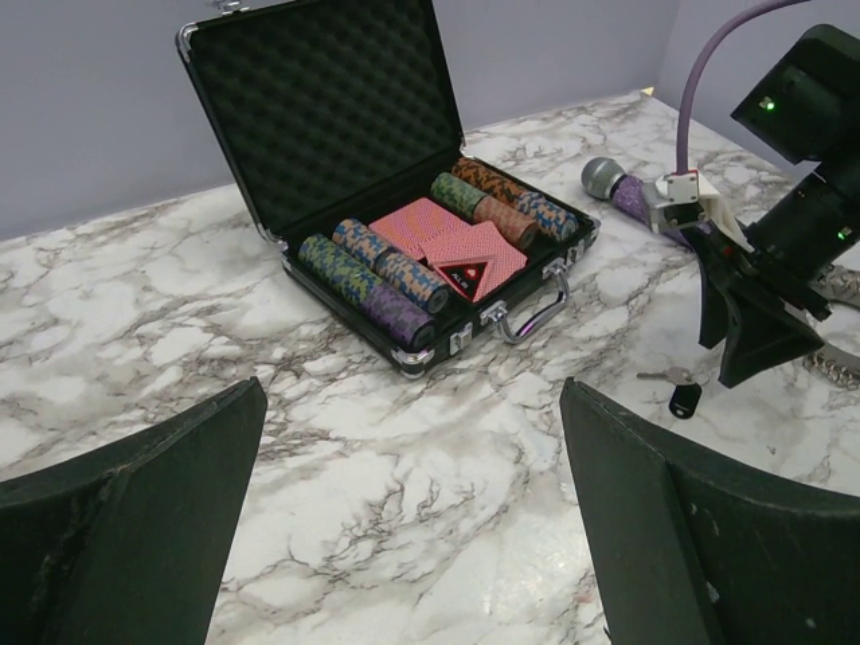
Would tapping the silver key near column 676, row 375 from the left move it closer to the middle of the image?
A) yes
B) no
B) no
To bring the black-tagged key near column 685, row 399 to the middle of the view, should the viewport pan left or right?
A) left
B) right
B) right
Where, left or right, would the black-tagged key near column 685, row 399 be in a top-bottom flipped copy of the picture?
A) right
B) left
A) right
